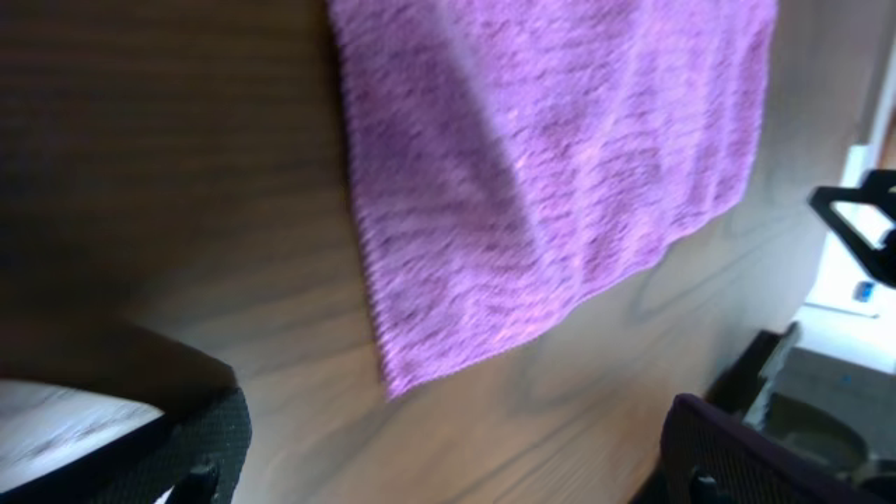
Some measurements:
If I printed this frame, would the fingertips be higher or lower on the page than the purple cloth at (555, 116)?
In the frame, the fingertips appear lower than the purple cloth at (555, 116).
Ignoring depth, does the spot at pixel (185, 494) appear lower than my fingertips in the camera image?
Yes.
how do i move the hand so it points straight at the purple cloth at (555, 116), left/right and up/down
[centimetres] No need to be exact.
The alignment correction needed for the purple cloth in the gripper's frame is 3 cm right and 5 cm up.
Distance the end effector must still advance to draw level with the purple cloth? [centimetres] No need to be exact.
The remaining forward travel before the fingers are even with the purple cloth is 8 cm.
